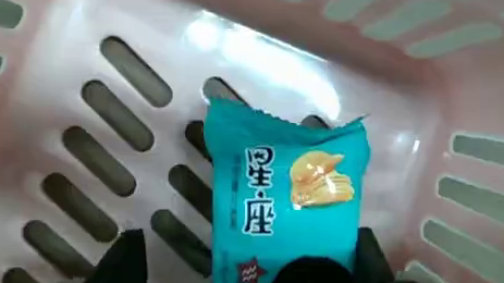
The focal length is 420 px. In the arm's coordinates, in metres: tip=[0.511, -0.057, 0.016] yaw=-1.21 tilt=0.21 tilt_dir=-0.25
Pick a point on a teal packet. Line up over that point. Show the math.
Teal packet: at (285, 230)
Spot straight below the gripper: (251, 237)
Offset right in the picture ≈ 0.007 m
Offset up in the picture ≈ 0.012 m
Picture right, in the arm's axes = (cos(yaw), sin(yaw)) = (cos(-1.21), sin(-1.21)) = (0.353, -0.936)
Picture up, in the arm's axes = (-sin(yaw), cos(yaw)) = (0.936, 0.353)
Move = offset right × picture right + offset up × picture up = 0.007 × (0.353, -0.936) + 0.012 × (0.936, 0.353) = (0.014, -0.002) m
New position = tip + move = (0.511, -0.057) + (0.014, -0.002) = (0.525, -0.059) m
Distance to move = √(0.014² + (-0.002)²) = 0.014 m
Lined up before the move (within 0.02 m)? 0.014 < 0.02, so yes
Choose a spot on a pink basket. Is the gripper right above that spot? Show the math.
Pink basket: at (492, 76)
Spot straight below the gripper: (251, 237)
Offset right in the picture ≈ 0.073 m
Offset up in the picture ≈ 0.057 m
Picture right, in the arm's axes = (cos(yaw), sin(yaw)) = (cos(-1.21), sin(-1.21)) = (0.353, -0.936)
Picture up, in the arm's axes = (-sin(yaw), cos(yaw)) = (0.936, 0.353)
Move = offset right × picture right + offset up × picture up = 0.073 × (0.353, -0.936) + 0.057 × (0.936, 0.353) = (0.079, -0.048) m
New position = tip + move = (0.511, -0.057) + (0.079, -0.048) = (0.590, -0.105) m
Distance to move = √(0.079² + (-0.048)²) = 0.092 m
Lined up (within 0.02 m)? 0.092 ≥ 0.02, so no
